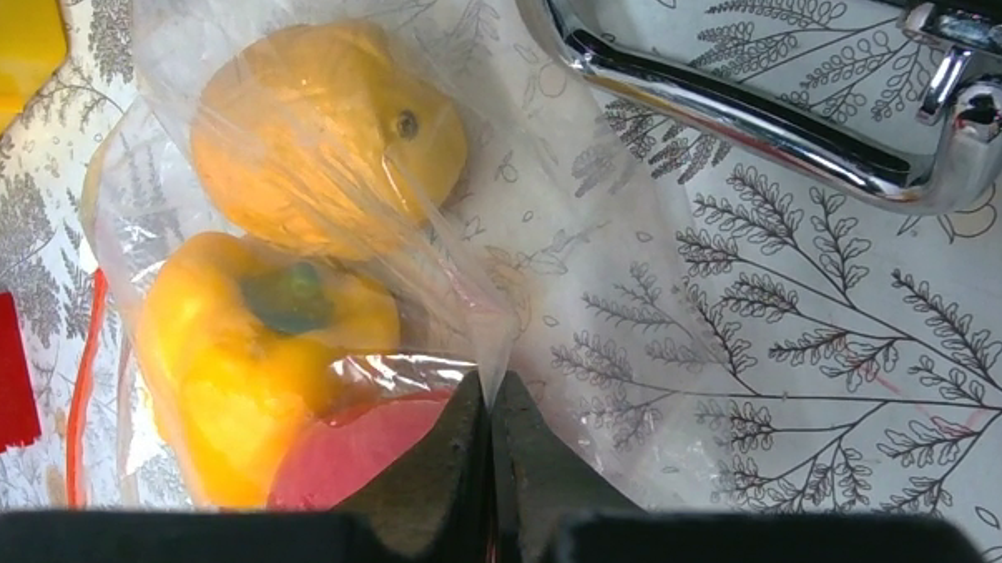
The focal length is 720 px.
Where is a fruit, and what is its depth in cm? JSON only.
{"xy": [326, 133], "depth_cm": 16.6}
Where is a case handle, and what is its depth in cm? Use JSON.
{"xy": [918, 185], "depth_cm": 12.9}
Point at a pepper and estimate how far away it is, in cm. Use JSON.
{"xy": [253, 318], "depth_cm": 18.7}
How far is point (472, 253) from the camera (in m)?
0.212
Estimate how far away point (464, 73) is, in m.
0.207
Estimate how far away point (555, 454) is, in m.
0.100
